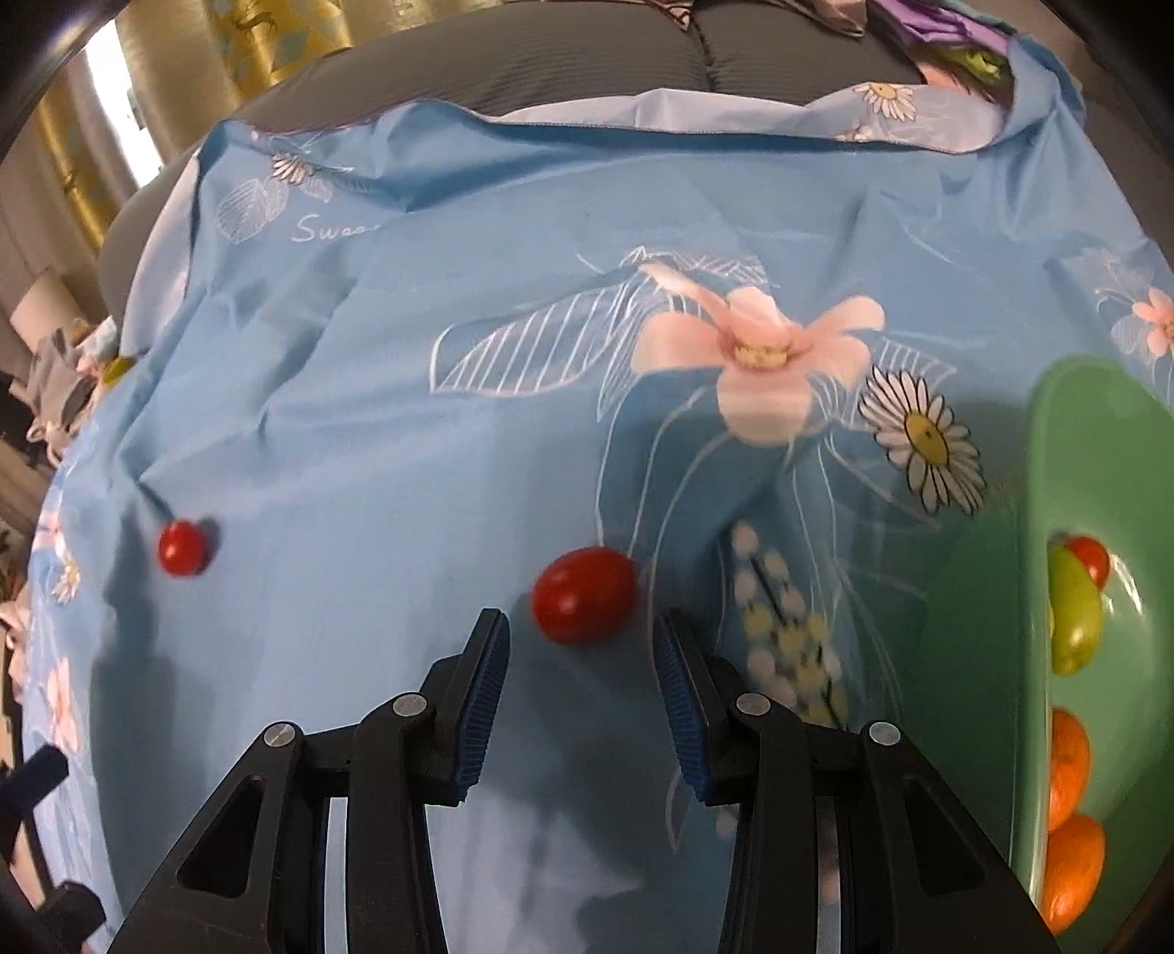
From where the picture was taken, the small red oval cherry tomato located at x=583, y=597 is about 11.5 centimetres away.
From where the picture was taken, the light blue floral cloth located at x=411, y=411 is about 16.5 centimetres away.
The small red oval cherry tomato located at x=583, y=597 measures 2.9 centimetres across.
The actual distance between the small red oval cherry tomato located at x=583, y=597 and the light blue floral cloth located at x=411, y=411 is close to 10.4 centimetres.
